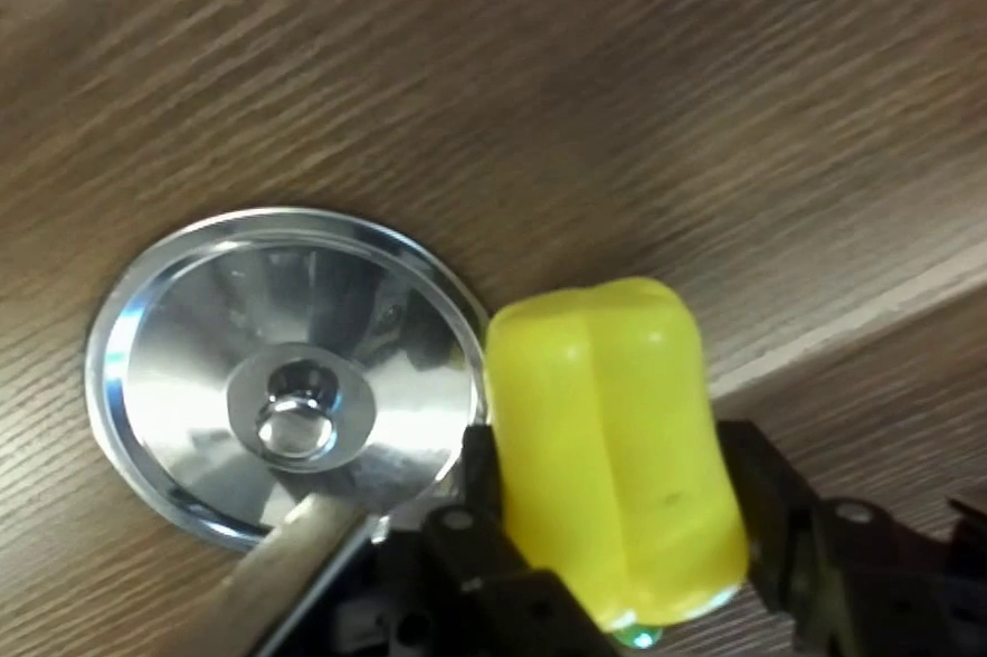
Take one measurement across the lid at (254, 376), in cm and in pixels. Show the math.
Real size ≈ 9.8 cm
Opposite edges: (91, 421), (483, 314)
Size in the image = √((483 - 91)² + (421 - 314)²) = 406 px
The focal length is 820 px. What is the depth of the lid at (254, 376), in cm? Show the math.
Distance from the camera = focal length · real size / size in the image = 820 · 9.8 / 406 = 19.8 cm
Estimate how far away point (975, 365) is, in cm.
20.3
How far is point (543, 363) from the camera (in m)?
0.12
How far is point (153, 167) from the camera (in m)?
0.17
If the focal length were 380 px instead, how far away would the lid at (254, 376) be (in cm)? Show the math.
Distance from the camera = focal length · real size / size in the image = 380 · 9.8 / 406 = 9.2 cm
